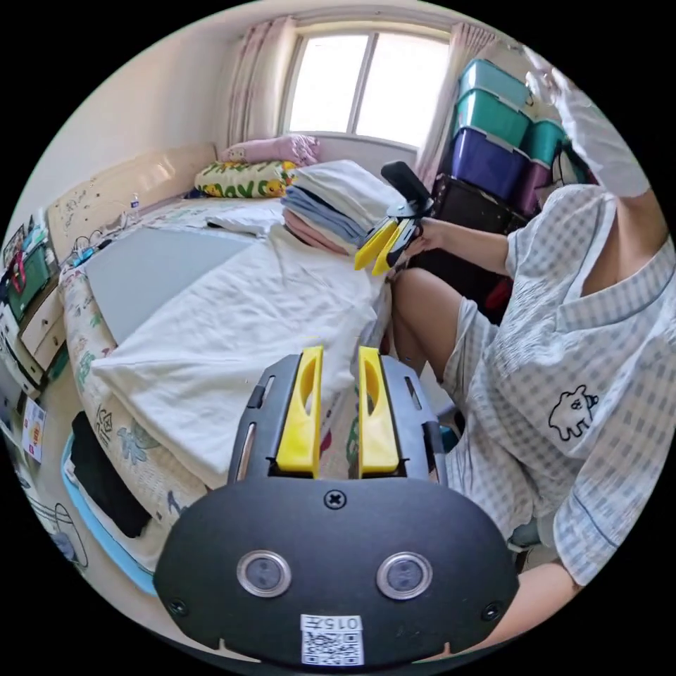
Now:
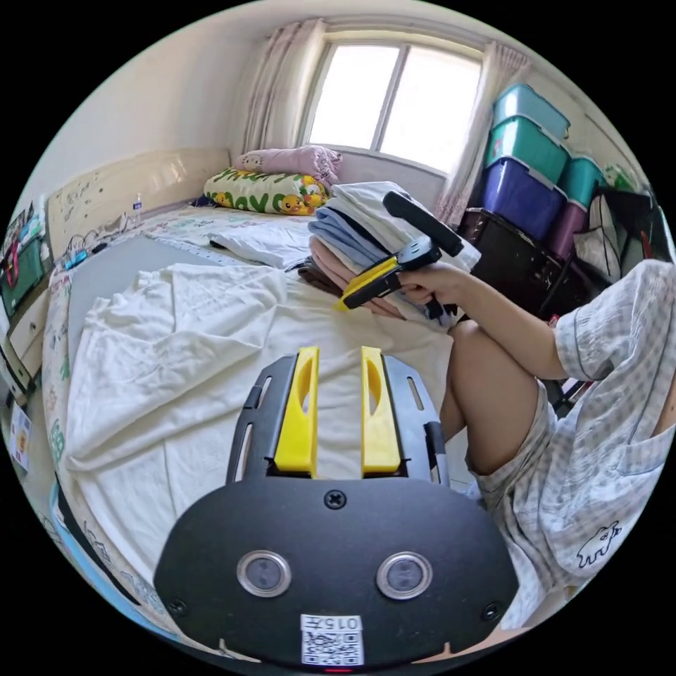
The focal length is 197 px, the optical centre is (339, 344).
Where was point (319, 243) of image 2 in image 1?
[289, 212]
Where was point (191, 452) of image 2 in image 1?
[199, 325]
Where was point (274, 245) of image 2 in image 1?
[259, 220]
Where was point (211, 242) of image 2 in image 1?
[208, 224]
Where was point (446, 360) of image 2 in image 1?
[382, 279]
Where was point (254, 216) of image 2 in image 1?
[242, 201]
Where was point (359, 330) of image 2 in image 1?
[314, 263]
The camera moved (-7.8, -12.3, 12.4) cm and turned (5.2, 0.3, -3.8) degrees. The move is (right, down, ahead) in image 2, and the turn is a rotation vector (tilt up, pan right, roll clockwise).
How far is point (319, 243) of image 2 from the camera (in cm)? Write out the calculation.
In image 1: (289, 212)
Lens distortion: too large to triangulate
Estimated depth ≈ 38.1 cm
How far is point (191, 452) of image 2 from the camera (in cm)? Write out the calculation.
In image 1: (199, 325)
Lens distortion: too large to triangulate
Estimated depth ≈ 14.0 cm
